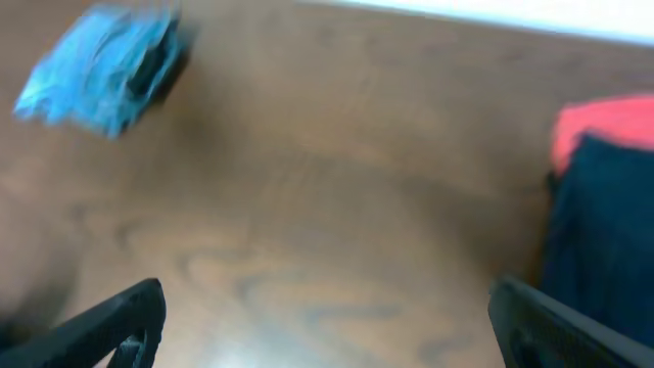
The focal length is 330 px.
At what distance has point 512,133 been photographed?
48.2cm

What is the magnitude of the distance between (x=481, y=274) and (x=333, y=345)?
0.196 m

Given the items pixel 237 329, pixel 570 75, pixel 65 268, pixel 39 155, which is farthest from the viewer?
pixel 39 155

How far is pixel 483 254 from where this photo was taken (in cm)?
40.9

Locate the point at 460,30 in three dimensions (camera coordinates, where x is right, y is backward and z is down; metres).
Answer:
(0.243, -0.588, -0.272)

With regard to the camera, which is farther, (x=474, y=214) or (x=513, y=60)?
(x=513, y=60)

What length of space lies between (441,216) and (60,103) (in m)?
0.637

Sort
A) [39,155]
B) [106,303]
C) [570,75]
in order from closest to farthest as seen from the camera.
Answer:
[106,303] < [570,75] < [39,155]

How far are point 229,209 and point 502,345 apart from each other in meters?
0.429

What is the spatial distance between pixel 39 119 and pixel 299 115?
1.611 ft

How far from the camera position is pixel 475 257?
16.07 inches

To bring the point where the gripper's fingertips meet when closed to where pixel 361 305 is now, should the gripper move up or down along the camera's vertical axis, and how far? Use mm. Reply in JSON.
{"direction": "down", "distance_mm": 112}

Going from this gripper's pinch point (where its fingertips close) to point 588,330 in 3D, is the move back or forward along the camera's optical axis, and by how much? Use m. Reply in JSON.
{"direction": "back", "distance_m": 0.029}

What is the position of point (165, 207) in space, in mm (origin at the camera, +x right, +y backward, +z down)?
(-236, -490, 36)

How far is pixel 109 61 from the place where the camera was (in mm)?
550

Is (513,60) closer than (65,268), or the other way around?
(65,268)

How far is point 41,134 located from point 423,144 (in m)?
0.661

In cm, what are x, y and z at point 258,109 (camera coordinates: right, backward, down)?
(-11.1, -55.6, -12.2)

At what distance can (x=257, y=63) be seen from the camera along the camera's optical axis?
1.993 feet

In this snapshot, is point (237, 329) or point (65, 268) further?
point (65, 268)

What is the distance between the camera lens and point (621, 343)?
6.1cm

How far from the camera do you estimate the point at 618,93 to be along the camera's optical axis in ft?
1.614

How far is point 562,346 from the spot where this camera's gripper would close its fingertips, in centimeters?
5.6

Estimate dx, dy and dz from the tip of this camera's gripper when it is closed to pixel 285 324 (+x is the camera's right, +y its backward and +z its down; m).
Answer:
(-0.046, -0.303, 0.136)

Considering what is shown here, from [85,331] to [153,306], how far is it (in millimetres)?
25

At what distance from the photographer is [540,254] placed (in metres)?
0.401

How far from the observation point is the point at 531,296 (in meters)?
0.080
